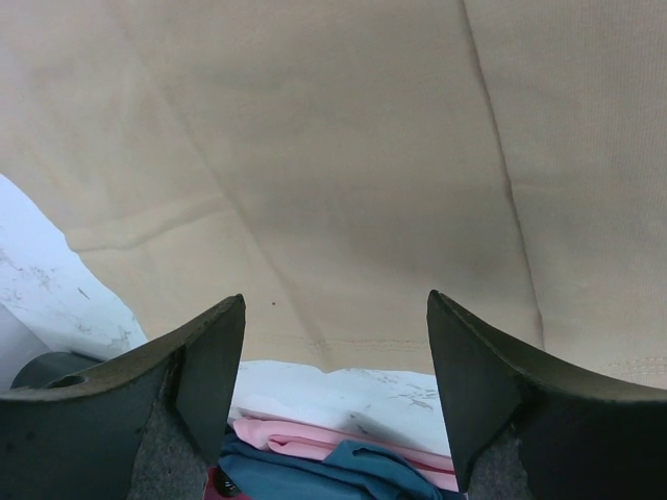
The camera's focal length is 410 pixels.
measured depth of the point at <204, 95>:
6 in
the point at <305, 378> camera range:
10 in
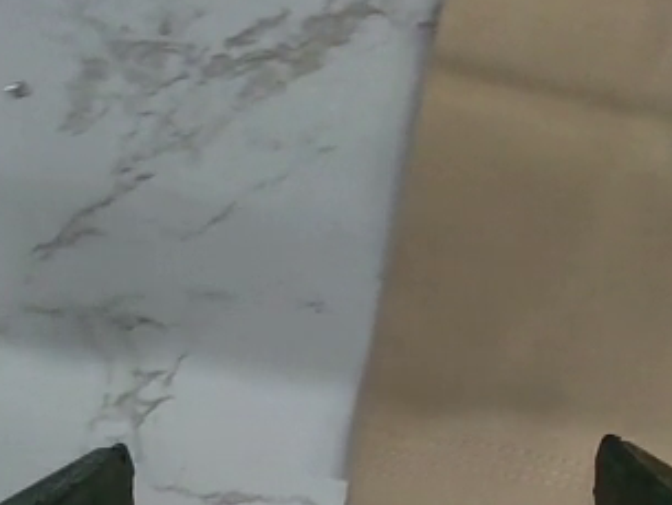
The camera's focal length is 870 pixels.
measured depth of the point at <437, 82>:
5 in
the point at <428, 380> camera range:
7 in
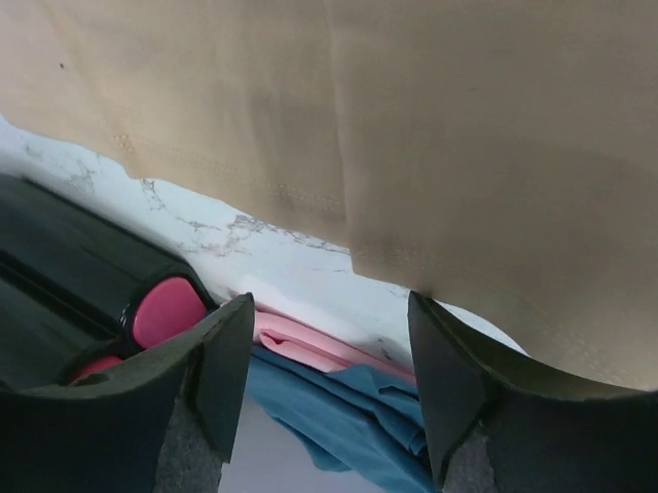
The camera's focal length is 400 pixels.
measured depth of the point at <526, 53>:
3 in
the point at <257, 130> camera range:
5 in
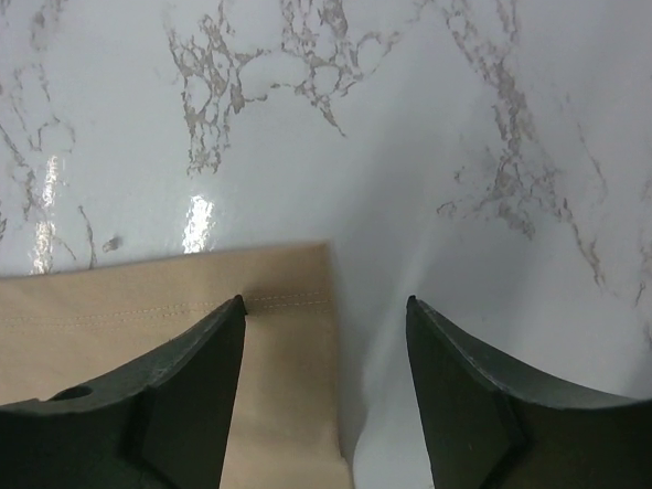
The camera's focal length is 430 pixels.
measured depth of the point at <568, 319>:
6 in
the point at <17, 102> camera range:
6 in
